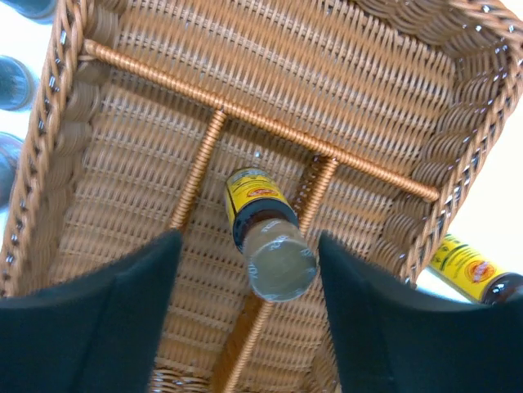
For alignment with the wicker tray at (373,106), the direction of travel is right.
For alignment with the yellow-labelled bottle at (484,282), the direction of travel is right.
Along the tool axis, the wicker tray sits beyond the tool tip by 14.7 cm.
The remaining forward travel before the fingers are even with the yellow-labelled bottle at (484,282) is 1.2 cm.
